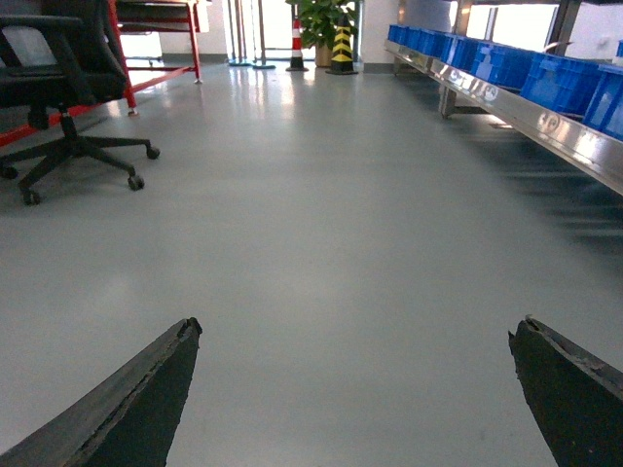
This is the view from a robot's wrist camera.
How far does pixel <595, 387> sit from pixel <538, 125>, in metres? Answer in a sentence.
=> Pixel <595, 387> lies at a distance from pixel <538, 125> of about 1.41 m.
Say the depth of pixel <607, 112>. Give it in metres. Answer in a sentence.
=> Relative to the camera, pixel <607, 112> sits at a depth of 1.02 m.
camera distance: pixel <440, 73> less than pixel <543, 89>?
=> nope
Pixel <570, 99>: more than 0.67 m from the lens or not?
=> yep
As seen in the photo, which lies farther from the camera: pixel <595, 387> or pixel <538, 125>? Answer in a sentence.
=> In this photo, of pixel <595, 387> and pixel <538, 125>, the more distant one is pixel <538, 125>.
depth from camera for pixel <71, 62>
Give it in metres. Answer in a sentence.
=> The depth at pixel <71, 62> is 1.33 m.
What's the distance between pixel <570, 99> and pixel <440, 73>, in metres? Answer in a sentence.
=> The direct distance between pixel <570, 99> and pixel <440, 73> works out to 1.17 m.
